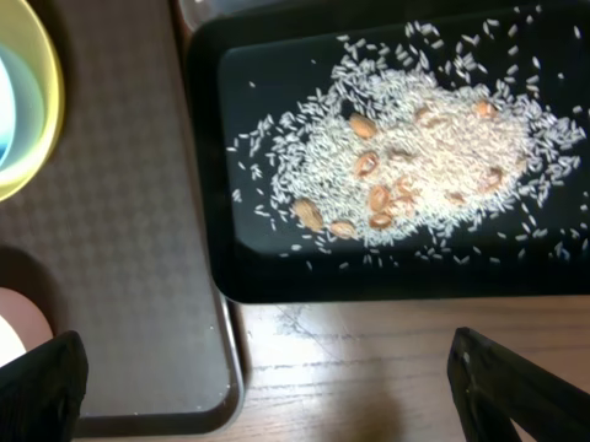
Please tell me the depth of the surface at <514, 376> as seen from the camera. 2.9 in, roughly.
Need depth of the surface at <275, 220> from the camera. The depth is 11.9 in.
How far into the scene is the surface at <262, 407>, counting from the camera? Close to 13.2 in.
Could you estimate how far the surface at <397, 186> is from the camera? The camera is 11.1 in from the surface at <397, 186>.
From the camera, how far is the surface at <243, 341>? Roughly 12.8 in from the viewpoint.
Could you work out the distance between the surface at <514, 376> and the surface at <262, 407>? Roughly 11.9 in in a straight line.
